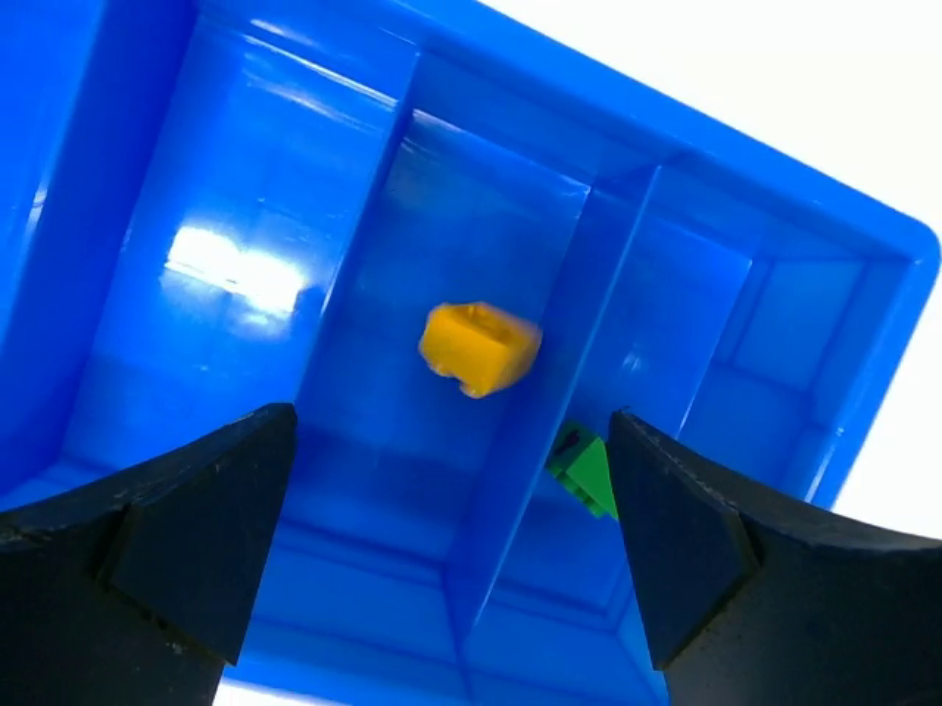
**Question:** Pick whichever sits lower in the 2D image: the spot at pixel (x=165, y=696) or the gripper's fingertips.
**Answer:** the spot at pixel (x=165, y=696)

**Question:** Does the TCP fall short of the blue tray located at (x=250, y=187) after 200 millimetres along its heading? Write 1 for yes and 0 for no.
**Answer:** 0

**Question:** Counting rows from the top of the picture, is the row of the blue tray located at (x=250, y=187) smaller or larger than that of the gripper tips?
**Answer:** smaller

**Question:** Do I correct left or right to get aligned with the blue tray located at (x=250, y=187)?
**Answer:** left

